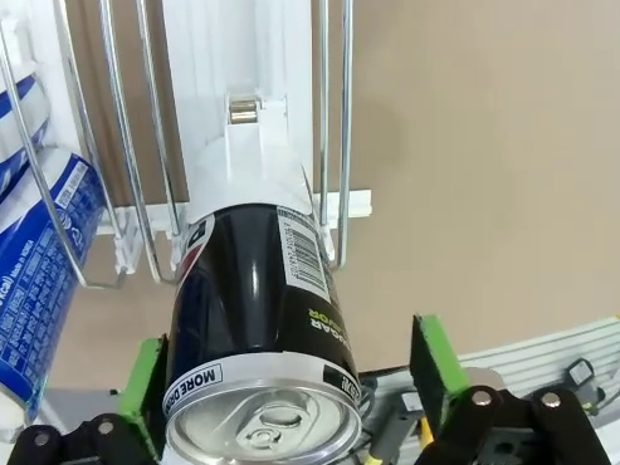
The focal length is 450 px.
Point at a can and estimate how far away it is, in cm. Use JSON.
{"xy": [262, 397], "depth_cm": 10.2}
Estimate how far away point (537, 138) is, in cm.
23.6
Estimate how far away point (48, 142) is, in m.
0.21
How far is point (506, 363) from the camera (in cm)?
58.2
